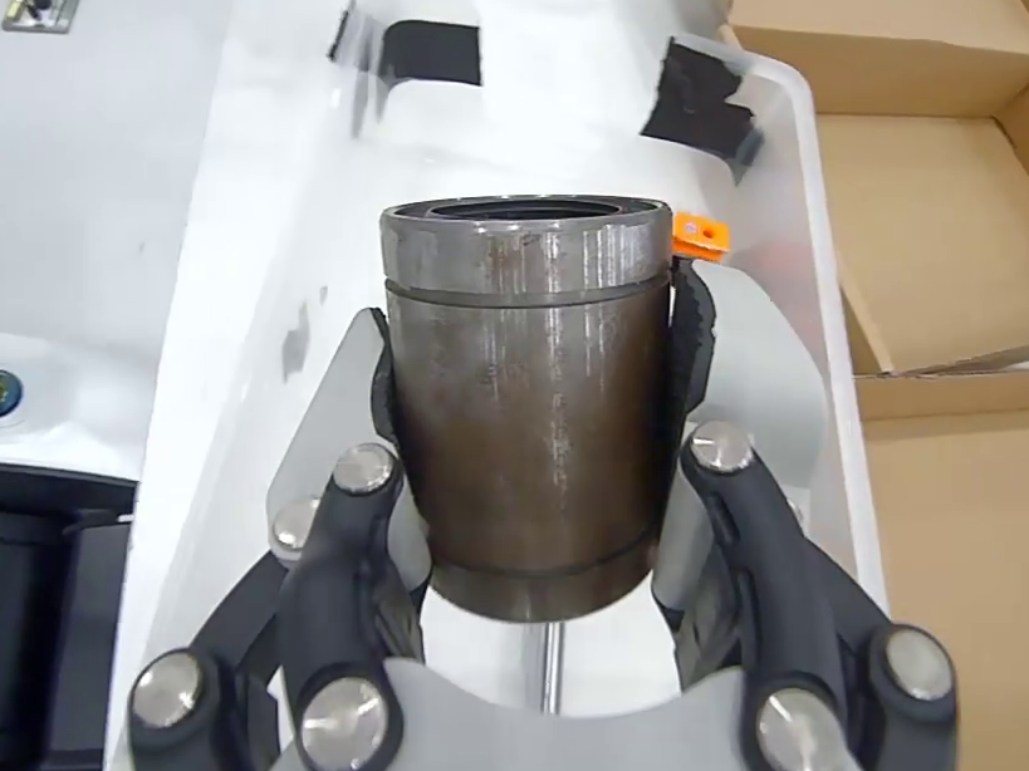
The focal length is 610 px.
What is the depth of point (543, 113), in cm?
35.8
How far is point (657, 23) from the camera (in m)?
0.425
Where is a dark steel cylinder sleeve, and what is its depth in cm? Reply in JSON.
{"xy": [525, 430], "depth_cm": 9.7}
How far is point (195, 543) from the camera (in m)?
0.152
